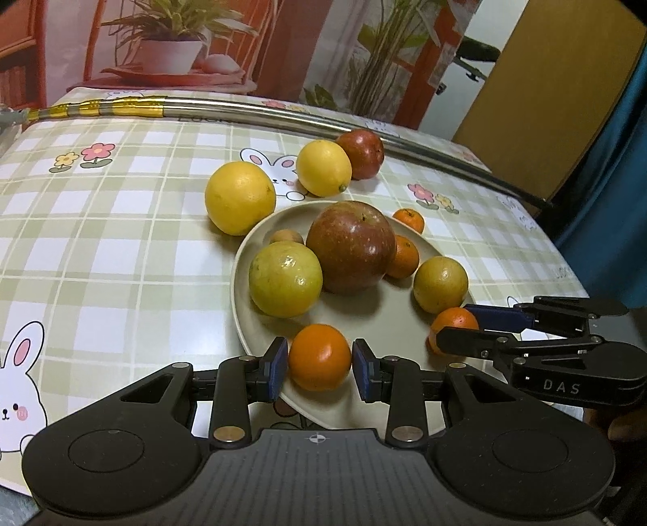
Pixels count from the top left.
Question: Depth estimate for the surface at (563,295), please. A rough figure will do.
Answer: 36 centimetres

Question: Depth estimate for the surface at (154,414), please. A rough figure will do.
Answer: 6 centimetres

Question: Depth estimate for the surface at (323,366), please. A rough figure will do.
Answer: 13 centimetres

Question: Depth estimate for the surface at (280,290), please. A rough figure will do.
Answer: 16 centimetres

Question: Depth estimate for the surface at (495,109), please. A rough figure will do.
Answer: 59 centimetres

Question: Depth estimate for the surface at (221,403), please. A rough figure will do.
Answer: 7 centimetres

